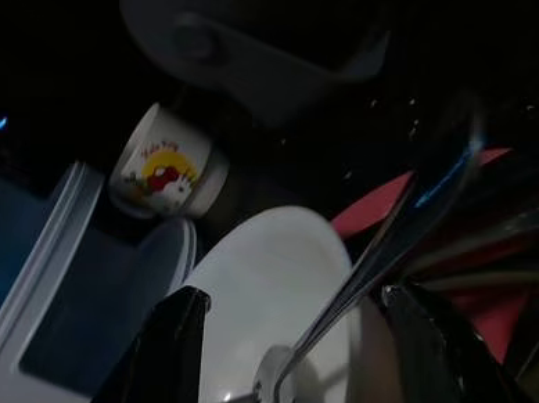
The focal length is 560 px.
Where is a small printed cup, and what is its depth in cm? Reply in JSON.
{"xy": [171, 173], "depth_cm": 46.3}
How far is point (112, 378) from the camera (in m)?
0.082
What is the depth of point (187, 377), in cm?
8.7
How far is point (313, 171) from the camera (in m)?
0.330
